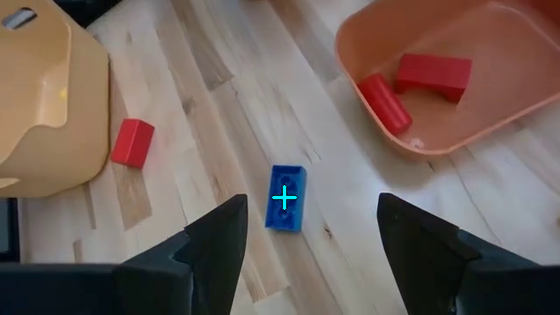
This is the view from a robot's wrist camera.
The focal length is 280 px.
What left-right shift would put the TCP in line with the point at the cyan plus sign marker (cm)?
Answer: left by 1.0cm
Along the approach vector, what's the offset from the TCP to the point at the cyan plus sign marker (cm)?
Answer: 16.4cm
